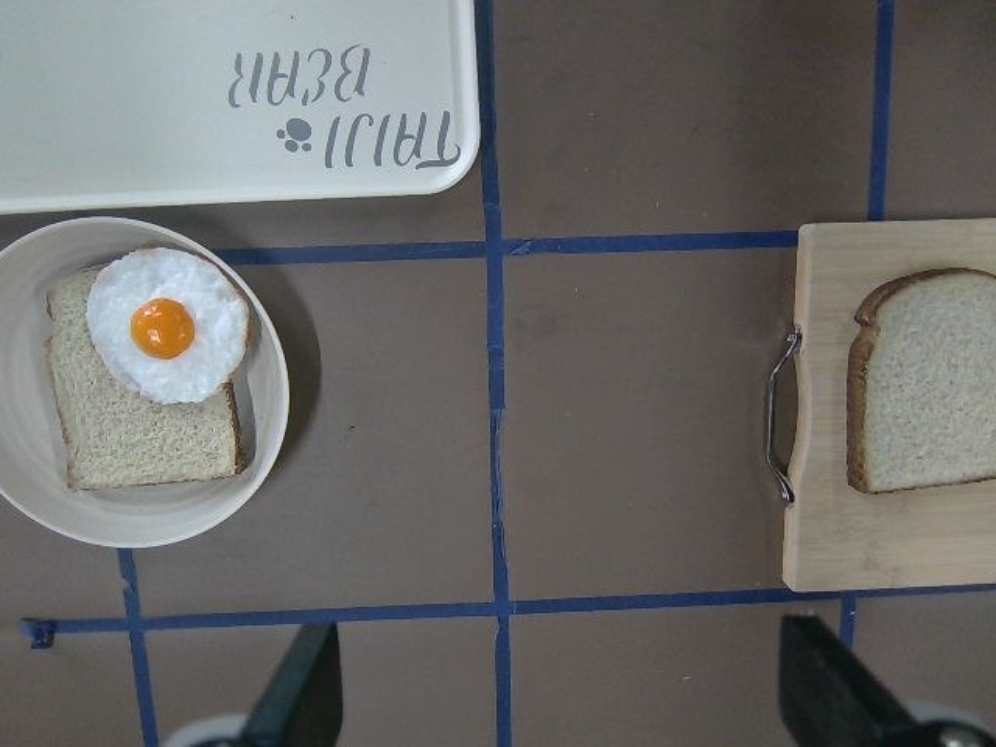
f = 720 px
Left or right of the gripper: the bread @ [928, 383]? Right, as far as I can tell.
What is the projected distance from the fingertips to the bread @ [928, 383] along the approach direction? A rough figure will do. Something like 29 cm.
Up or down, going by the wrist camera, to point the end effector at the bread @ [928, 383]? Direction: up.
